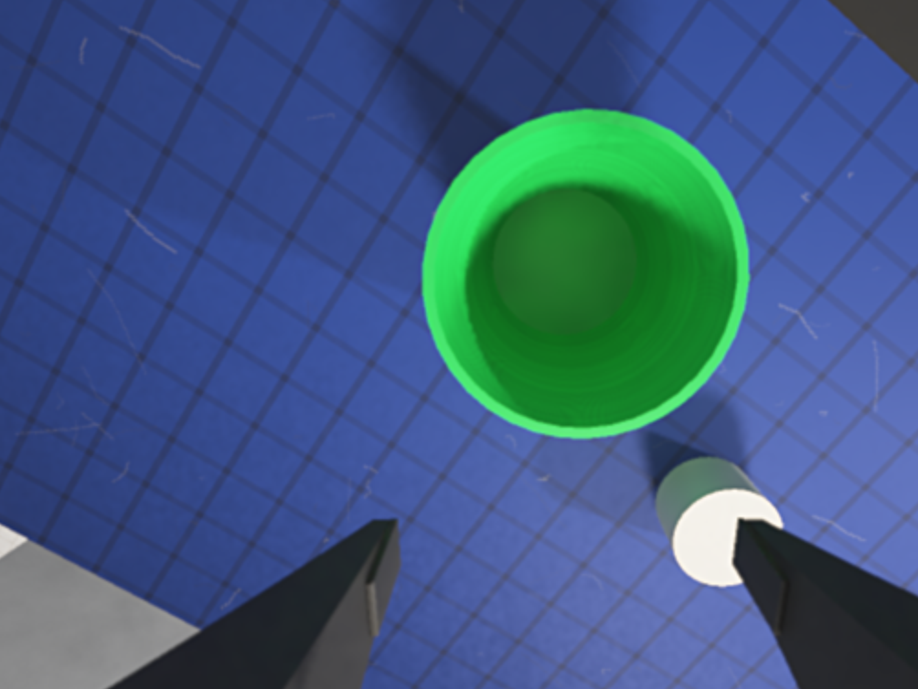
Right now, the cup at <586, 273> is 137mm from the gripper tips.
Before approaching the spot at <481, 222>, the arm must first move 22mm left and 60mm up.
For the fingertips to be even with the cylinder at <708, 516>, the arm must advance 102mm.
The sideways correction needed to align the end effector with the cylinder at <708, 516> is 68mm right.
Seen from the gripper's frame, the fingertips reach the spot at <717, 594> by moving 88mm right, 118mm down and 133mm forward.
